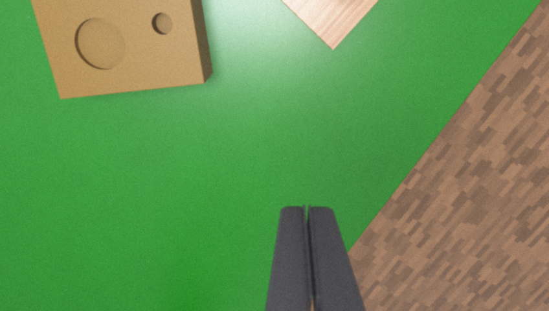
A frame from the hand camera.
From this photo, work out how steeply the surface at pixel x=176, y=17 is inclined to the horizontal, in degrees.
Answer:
approximately 0 deg
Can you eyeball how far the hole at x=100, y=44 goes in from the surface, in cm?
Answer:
approximately 0.7 cm
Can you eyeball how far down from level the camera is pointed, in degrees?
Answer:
approximately 69 deg
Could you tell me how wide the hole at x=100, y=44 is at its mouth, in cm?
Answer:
approximately 4.6 cm
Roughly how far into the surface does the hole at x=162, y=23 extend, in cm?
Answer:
approximately 1.6 cm
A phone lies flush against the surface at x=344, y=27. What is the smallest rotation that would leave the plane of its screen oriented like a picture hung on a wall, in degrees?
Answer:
approximately 90 deg
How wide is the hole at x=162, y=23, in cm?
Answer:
approximately 1.9 cm
